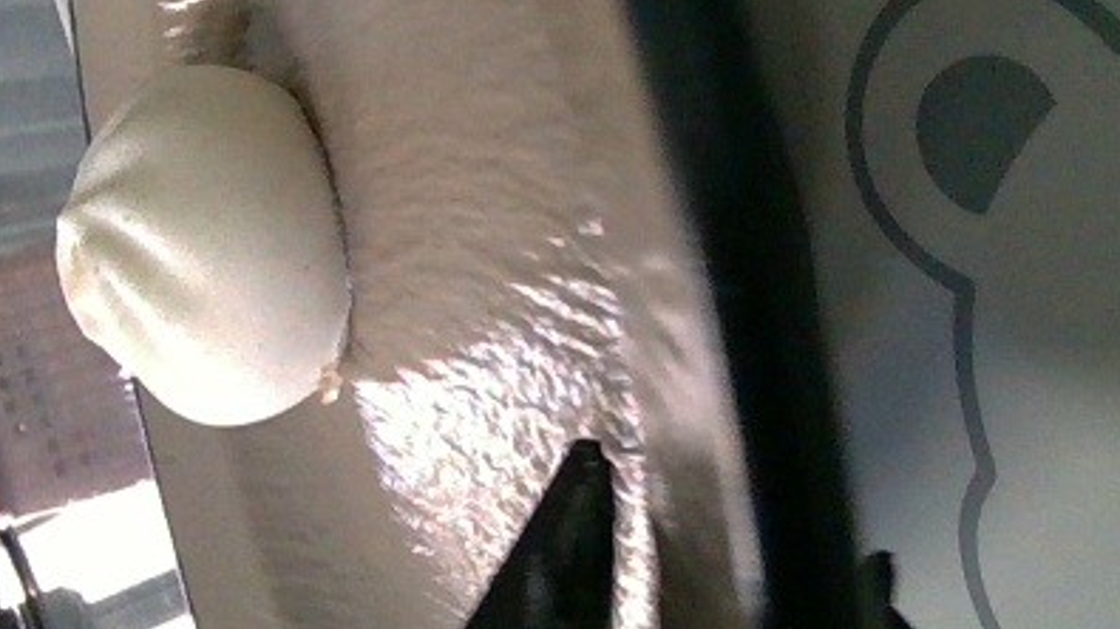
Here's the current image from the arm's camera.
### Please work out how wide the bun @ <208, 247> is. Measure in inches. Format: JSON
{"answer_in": 1.5}

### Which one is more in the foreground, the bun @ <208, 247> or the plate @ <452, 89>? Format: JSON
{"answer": "plate"}

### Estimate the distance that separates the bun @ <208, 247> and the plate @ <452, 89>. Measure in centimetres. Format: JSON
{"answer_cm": 4.6}

